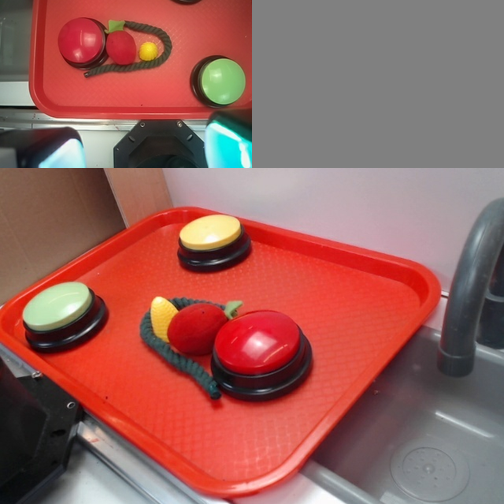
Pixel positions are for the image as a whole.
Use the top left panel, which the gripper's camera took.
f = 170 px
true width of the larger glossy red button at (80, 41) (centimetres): 7
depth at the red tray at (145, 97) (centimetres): 28
